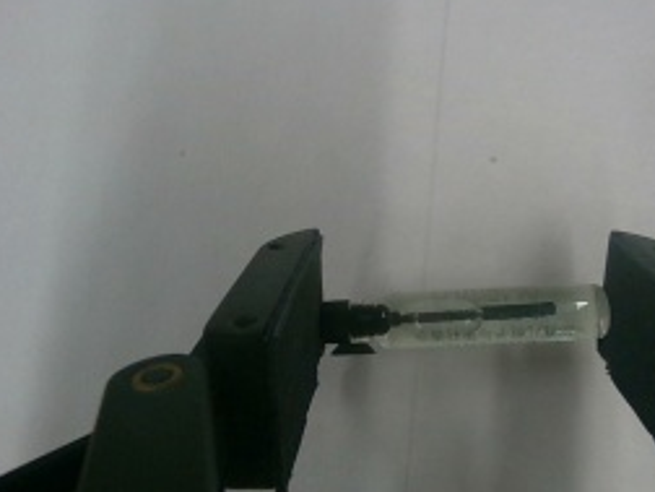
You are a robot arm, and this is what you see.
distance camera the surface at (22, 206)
154 mm
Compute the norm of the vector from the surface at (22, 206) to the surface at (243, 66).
65 mm
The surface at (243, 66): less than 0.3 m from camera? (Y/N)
Y
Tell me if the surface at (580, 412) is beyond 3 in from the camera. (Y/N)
Y
